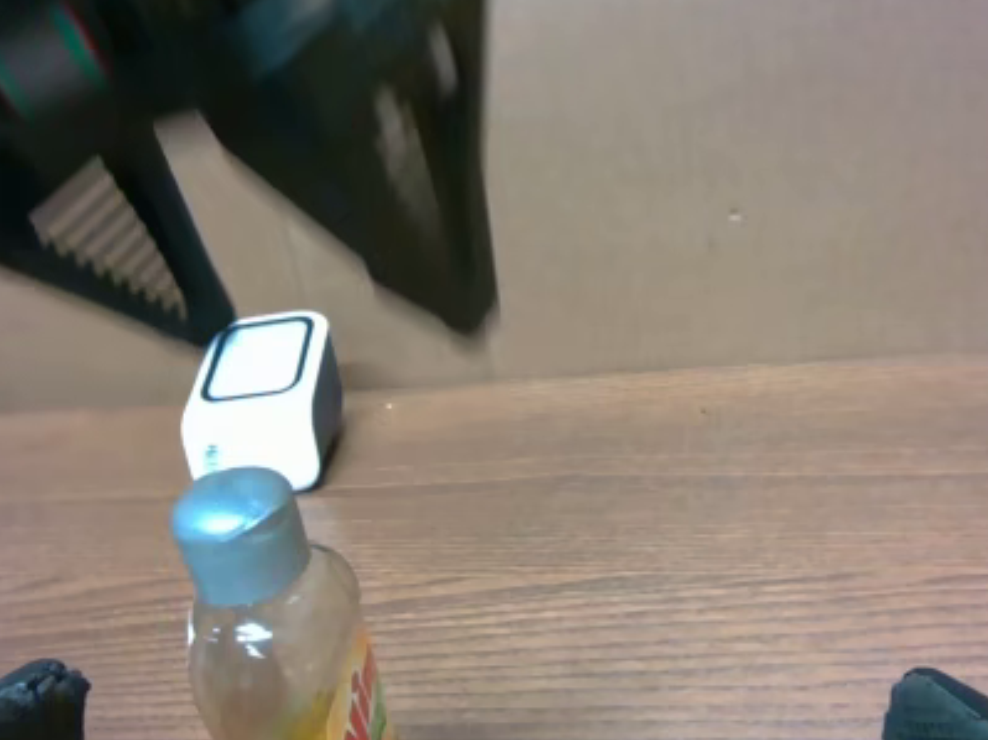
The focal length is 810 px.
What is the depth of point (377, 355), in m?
0.678
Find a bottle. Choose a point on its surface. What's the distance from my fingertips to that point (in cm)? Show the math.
Where the fingertips would meet: at (501, 707), depth ≈ 9.5 cm
Bottle: at (288, 689), depth ≈ 20.3 cm
Ahead = object depth - fingertip depth = 20.3 - 9.5 = 10.8 cm
Right of the fingertips ≈ -5.4 cm
Down from the fingertips ≈ 3.5 cm
Straight-line distance = √(ahead² + right² + down²) = √(10.8² + (-5.4)² + 3.5²) = 12.6 cm
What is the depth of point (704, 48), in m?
0.522
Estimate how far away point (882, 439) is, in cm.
48.8
